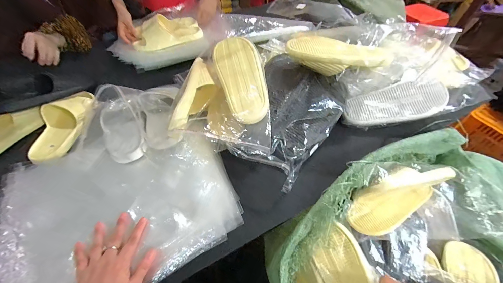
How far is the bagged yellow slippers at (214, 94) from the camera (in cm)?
48.4
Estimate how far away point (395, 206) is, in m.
0.482
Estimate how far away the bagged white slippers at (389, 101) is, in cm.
56.4
